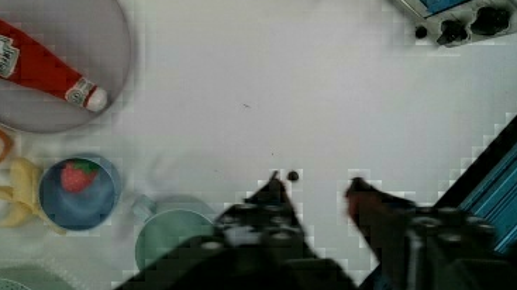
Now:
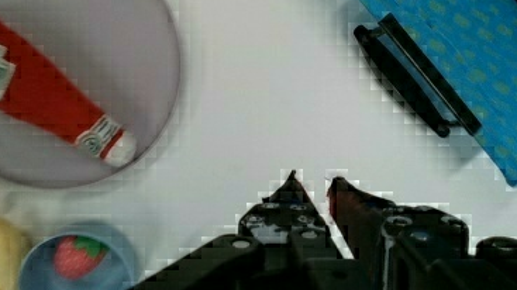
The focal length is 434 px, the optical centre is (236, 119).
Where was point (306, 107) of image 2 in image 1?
[340, 160]
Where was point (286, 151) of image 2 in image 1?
[331, 191]
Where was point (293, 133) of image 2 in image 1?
[334, 178]
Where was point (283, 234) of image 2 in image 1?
on the gripper
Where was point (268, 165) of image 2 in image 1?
[320, 202]
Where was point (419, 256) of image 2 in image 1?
on the gripper
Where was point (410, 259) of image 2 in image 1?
on the gripper
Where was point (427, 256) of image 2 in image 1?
on the gripper
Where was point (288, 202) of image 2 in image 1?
on the gripper
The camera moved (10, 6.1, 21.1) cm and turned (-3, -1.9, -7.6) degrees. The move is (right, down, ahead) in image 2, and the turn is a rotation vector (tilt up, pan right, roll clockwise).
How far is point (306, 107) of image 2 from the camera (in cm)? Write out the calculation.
Match in image 1: (340, 160)
Lens distortion: small
Corrected for the turn = (340, 160) rotated by (3, 1.9, 7.6) degrees = (350, 152)
Disparity in y = 152 − 107 = 45 px
Pixels from centre = 152 − 119 = 33 px
Depth = (focal length × move down − pixels from centre × move ahead) / disparity = (434 × 6.1 − 33 × 21.1) / 45 = (2647.4 − 696.3) / 45 = 1951.1 / 45 = 43.4 cm
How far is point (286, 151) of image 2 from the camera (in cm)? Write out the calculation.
Match in image 1: (331, 191)
Lens distortion: small
Corrected for the turn = (331, 191) rotated by (3, 1.9, 7.6) degrees = (336, 181)
Disparity in x = 336 − 286 = 50 px
Pixels from centre = 336 − 236 = 100 px
Depth = (focal length × move right − pixels from centre × move ahead) / disparity = (434 × 10 − 100 × 21.1) / 50 = (4340 − 2110) / 50 = 2230 / 50 = 44.6 cm
